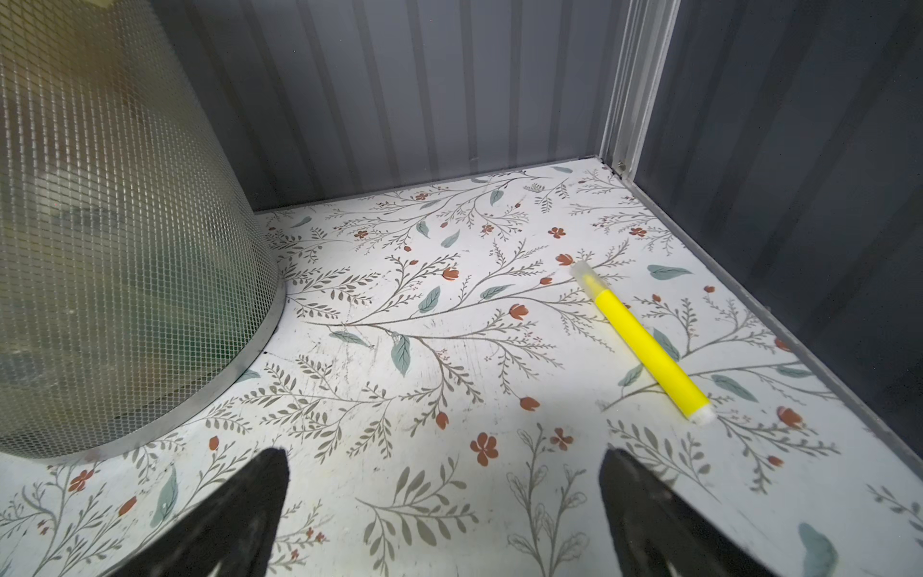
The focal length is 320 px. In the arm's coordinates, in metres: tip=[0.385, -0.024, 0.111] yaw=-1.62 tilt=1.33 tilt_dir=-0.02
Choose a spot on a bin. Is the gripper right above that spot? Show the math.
Bin: pixel (125, 250)
Where the gripper would land: (463, 556)
Offset right in the image: about -0.174 m
Offset up in the image: about 0.109 m
Image right, in the arm's axes = (cos(yaw), sin(yaw)) = (cos(-1.62), sin(-1.62)) = (-0.049, -0.999)
Image up, in the arm's axes = (-sin(yaw), cos(yaw)) = (0.999, -0.049)
Move = offset right * image right + offset up * image up = -0.174 * (-0.049, -0.999) + 0.109 * (0.999, -0.049) = (0.117, 0.168) m
Goal = tip + move = (0.385, -0.024) + (0.117, 0.168) = (0.502, 0.144) m
Length of the move = sqrt(0.117^2 + 0.168^2) = 0.205 m
Lined up (within 0.02 m)? 0.205 >= 0.02, so no
